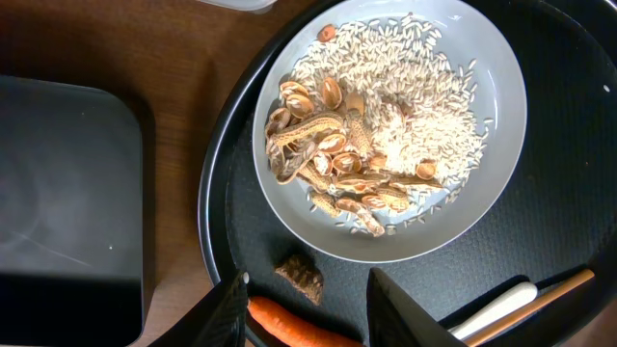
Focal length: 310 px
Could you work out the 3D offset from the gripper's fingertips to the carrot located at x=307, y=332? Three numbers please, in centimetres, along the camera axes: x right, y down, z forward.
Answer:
(-0.1, 10.1, 17.0)
